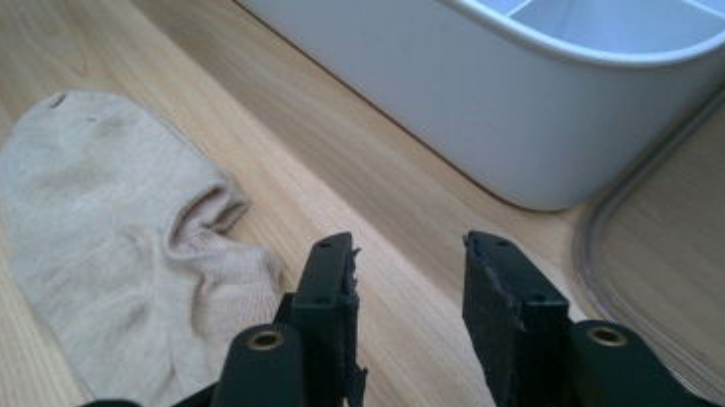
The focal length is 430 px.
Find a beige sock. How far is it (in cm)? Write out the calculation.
Location: (145, 289)
Edges: (32, 304), (226, 175)
Span in the image = sqrt((226 - 32)^2 + (304 - 175)^2) = 233 px
Real span ≈ 9.2 cm
Distance = focal length * real span / span in the image = 430 * 9.2 / 233 = 17.0 cm
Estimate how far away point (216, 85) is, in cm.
22.5
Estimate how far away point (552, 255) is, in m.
0.166
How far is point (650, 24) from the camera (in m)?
0.158
